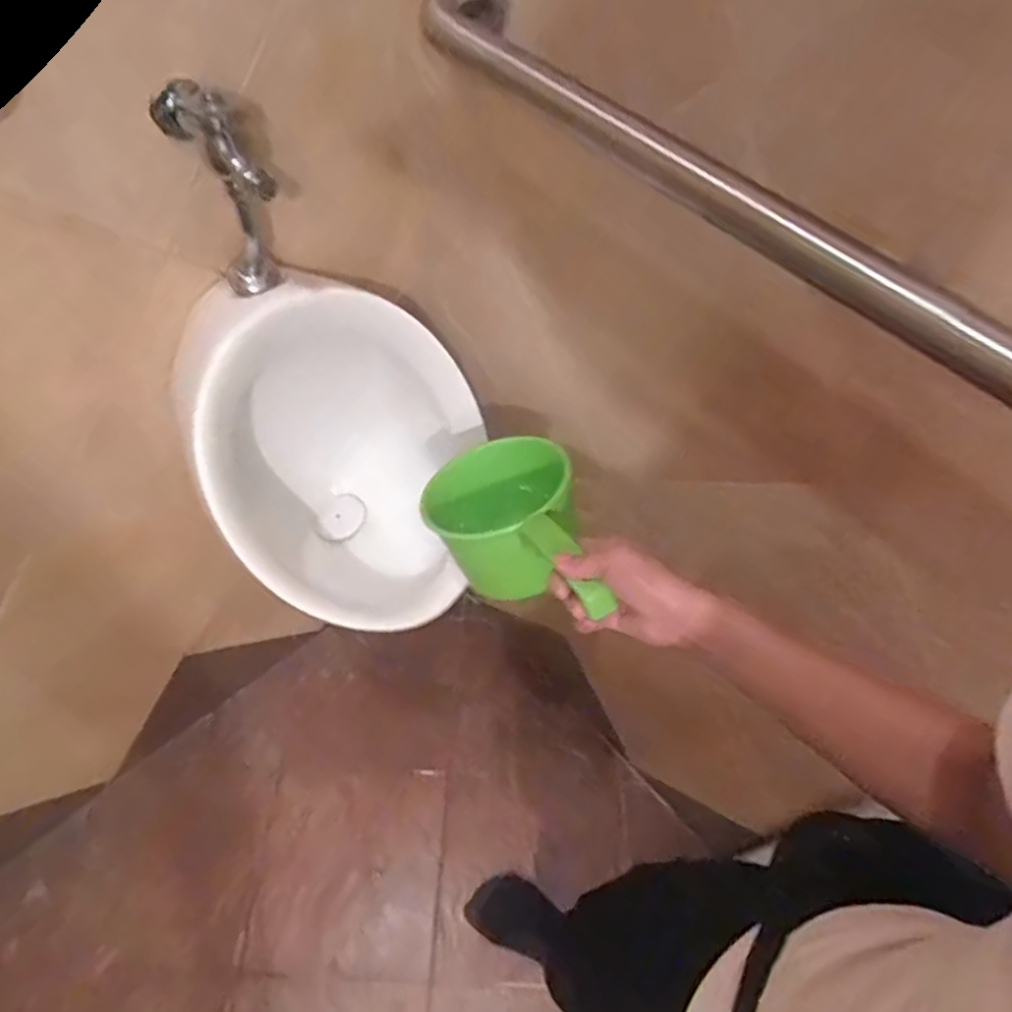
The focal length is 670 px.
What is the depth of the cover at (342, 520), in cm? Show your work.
Endpoints: (359, 498), (325, 539)
Actual size ≈ 7.7 cm
Size in pixels = √((359 - 325)² + (539 - 498)²) = 53 px
Depth = focal length × actual size / size in pixels = 670 × 7.7 / 53 = 97.3 cm
